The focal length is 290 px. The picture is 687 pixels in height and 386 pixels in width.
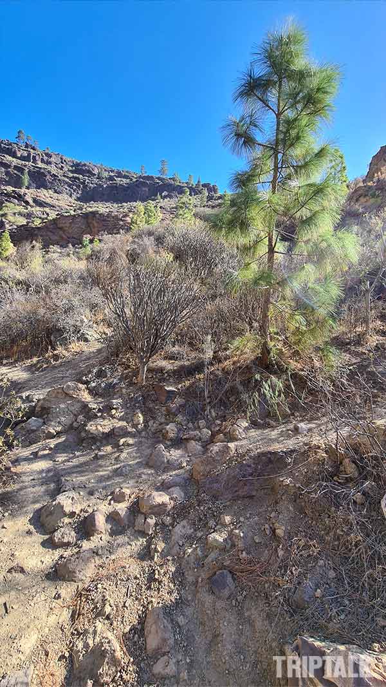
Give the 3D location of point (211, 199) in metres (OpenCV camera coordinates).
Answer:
(2.21, -16.76, 33.47)

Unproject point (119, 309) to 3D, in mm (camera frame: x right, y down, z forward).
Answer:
(-954, -445, 3758)

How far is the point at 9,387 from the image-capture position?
12.6 ft

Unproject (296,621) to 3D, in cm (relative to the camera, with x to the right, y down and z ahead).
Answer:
(56, 150, 155)

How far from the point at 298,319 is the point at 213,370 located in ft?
3.88

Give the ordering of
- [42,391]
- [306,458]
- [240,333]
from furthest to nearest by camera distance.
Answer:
[240,333], [42,391], [306,458]

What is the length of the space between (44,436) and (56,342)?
233 centimetres

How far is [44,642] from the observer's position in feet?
5.16

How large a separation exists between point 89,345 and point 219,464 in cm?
330

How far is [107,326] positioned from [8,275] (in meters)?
4.61

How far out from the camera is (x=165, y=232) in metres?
10.2

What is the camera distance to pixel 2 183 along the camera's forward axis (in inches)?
2031

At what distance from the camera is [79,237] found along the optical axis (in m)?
25.8

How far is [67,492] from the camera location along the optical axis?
7.75ft

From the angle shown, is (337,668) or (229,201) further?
(229,201)

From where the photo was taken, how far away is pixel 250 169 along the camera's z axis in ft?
10.7

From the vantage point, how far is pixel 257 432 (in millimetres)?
2844

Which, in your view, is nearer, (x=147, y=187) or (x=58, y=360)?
(x=58, y=360)

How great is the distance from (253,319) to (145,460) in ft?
8.31

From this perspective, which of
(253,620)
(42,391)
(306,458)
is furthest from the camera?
(42,391)

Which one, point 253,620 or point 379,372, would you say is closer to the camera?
point 253,620

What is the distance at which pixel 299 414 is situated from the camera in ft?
9.91

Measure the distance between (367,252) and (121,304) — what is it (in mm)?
4728
